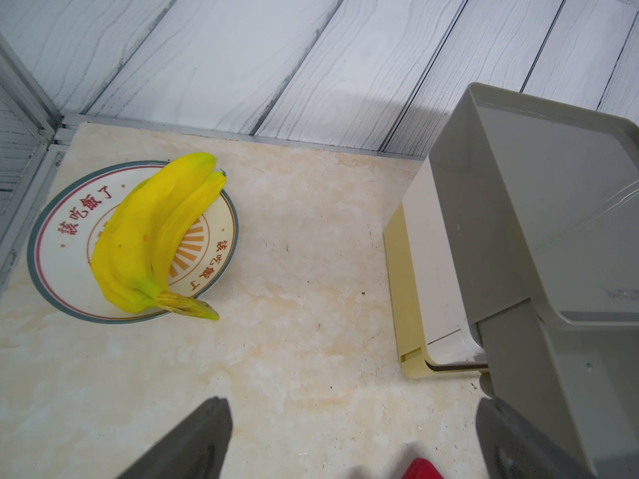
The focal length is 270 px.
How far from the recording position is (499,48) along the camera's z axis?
1.211 feet

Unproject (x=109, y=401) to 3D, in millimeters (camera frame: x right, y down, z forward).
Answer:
(-195, 143, 265)

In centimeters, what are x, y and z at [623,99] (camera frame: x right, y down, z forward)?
(54.1, -23.6, 43.5)

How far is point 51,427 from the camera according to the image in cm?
25.2

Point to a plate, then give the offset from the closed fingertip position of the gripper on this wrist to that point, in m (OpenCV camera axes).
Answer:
[56,216], offset (-0.295, -0.078, 0.234)

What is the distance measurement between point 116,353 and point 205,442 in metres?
0.270

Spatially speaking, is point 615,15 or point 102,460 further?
point 615,15

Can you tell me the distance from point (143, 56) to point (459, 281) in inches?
17.47

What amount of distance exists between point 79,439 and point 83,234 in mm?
194

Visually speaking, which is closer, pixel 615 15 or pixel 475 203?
pixel 475 203

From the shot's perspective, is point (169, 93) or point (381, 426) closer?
point (381, 426)

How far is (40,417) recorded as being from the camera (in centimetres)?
25.4

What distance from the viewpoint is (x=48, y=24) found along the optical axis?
342 mm

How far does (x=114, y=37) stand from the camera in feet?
1.154

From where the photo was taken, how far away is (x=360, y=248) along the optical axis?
1.252 feet

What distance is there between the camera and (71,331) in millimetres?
289

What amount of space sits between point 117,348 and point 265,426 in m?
0.166

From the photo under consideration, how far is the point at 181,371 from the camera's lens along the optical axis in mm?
283
